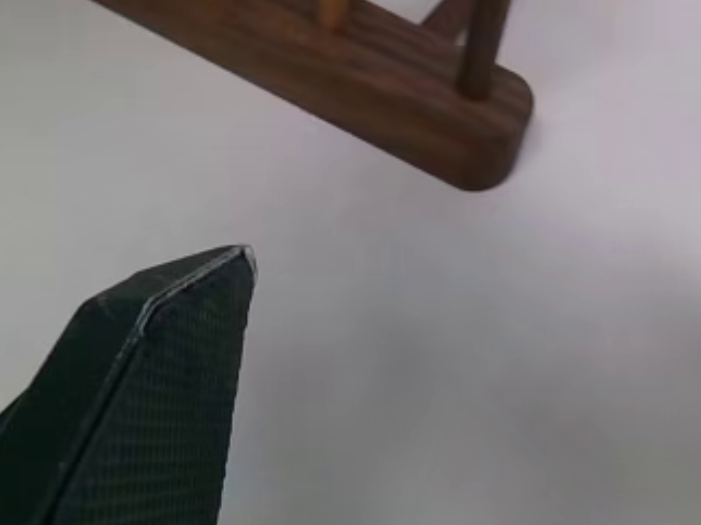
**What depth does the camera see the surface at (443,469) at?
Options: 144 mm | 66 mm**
144 mm

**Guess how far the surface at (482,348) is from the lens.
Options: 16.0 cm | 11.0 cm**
16.0 cm

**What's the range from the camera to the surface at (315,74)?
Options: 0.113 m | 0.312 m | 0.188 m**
0.188 m

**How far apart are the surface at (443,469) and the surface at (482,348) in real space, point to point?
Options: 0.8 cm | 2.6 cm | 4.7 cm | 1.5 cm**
2.6 cm

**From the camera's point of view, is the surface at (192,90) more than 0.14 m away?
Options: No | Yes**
Yes

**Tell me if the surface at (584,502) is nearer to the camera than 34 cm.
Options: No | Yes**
Yes

